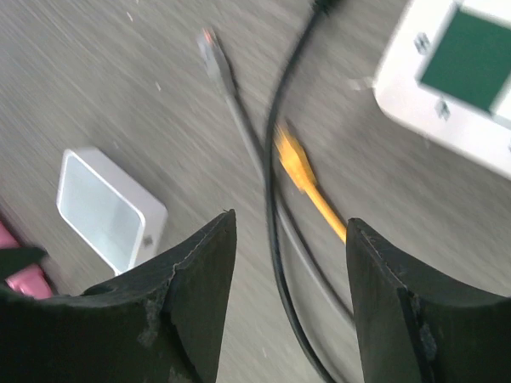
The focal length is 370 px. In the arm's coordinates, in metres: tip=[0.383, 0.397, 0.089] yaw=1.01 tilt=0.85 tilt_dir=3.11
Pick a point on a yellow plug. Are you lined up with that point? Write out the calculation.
Yellow plug: pixel (293, 160)
Where the gripper would land if lowered straight down: (350, 192)
Gap right in the picture ≈ -0.033 m
Gap up in the picture ≈ 0.017 m
Picture right, in the arm's axes = (cos(yaw), sin(yaw)) = (cos(1.01), sin(1.01)) = (0.532, 0.847)
Picture up, in the arm's axes = (-sin(yaw), cos(yaw)) = (-0.847, 0.532)
Move = gap right × picture right + gap up × picture up = -0.033 × (0.532, 0.847) + 0.017 × (-0.847, 0.532) = (-0.032, -0.019) m
New position = tip + move = (0.383, 0.397) + (-0.032, -0.019) = (0.351, 0.378) m
Distance to move = √((-0.032)² + (-0.019)²) = 0.037 m
Lined up (within 0.02 m)? 0.037 ≥ 0.02, so no
